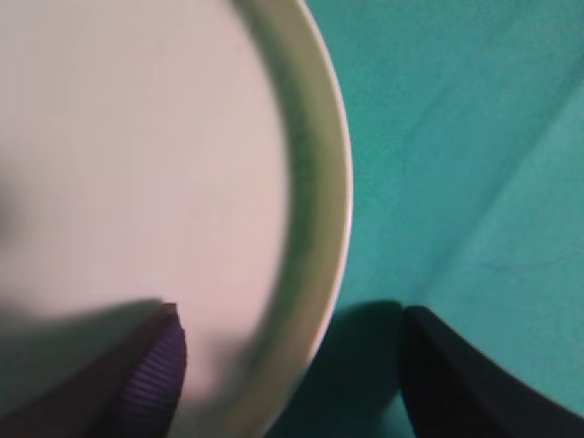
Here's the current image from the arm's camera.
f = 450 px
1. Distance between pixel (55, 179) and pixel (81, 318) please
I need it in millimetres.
33
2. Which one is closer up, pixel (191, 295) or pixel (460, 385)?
pixel (460, 385)
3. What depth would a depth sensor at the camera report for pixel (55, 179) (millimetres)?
104
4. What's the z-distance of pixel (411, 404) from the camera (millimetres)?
98
